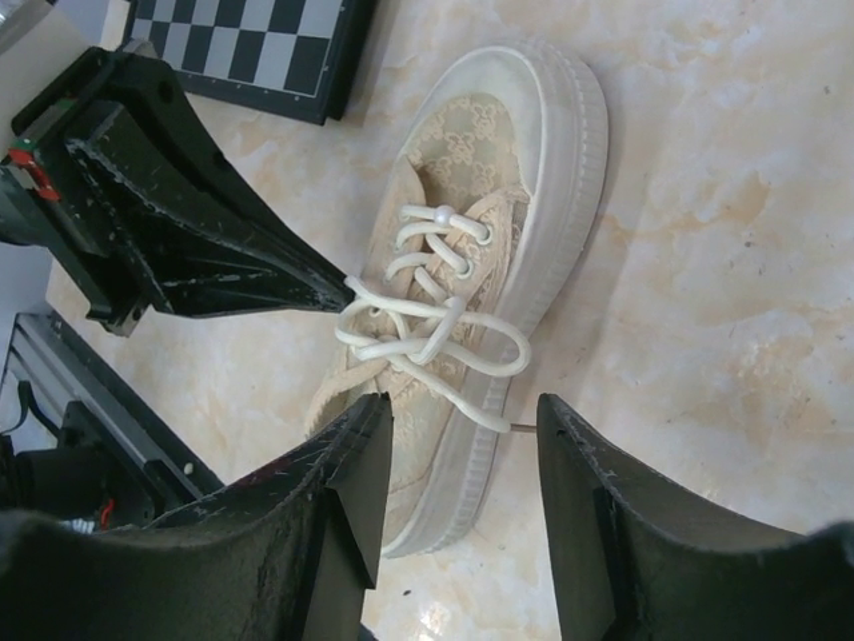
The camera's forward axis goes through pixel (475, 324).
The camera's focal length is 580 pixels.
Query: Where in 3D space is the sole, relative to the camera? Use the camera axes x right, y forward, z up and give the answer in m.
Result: (0.041, 0.234, 0.080)
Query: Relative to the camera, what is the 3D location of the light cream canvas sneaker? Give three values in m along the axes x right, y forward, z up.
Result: (0.006, 0.235, 0.047)
